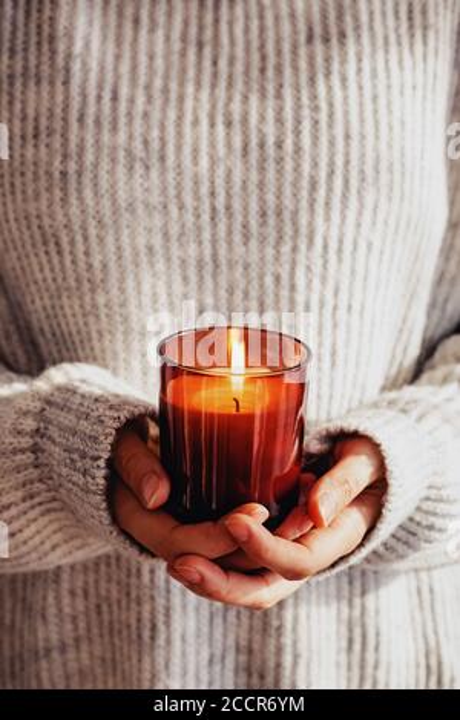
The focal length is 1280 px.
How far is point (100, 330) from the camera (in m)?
0.813
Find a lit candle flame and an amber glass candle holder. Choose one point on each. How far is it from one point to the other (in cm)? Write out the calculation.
Lit candle flame: at (236, 359), depth ≈ 61.2 cm
Amber glass candle holder: at (232, 420), depth ≈ 60.9 cm
Difference across the image ≈ 2.9 cm
Depth difference = 61.2 − 60.9 = 0.3 cm
Straight-line distance = √(difference across the image² + depth difference²) = √(2.9² + 0.3²) = 2.9 cm
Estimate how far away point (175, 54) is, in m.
0.787
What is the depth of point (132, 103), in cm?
78.4
